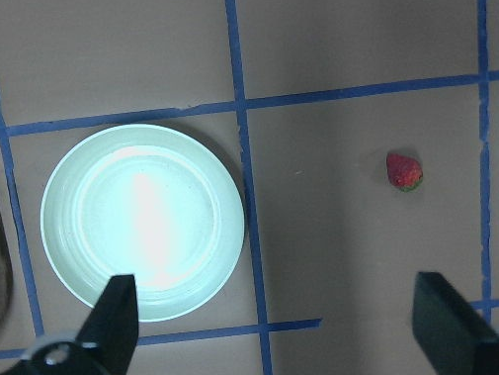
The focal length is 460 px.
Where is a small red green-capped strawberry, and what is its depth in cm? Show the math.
Location: (405, 176)
Opposite edges: (404, 156), (404, 191)
Size in the image = 191 - 156 = 35 px
Real size ≈ 3.4 cm
Depth = focal length * real size / size in the image = 460 * 3.4 / 35 = 44.7 cm
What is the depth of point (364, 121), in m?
0.46
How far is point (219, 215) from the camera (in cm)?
46.2
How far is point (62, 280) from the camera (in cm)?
45.9
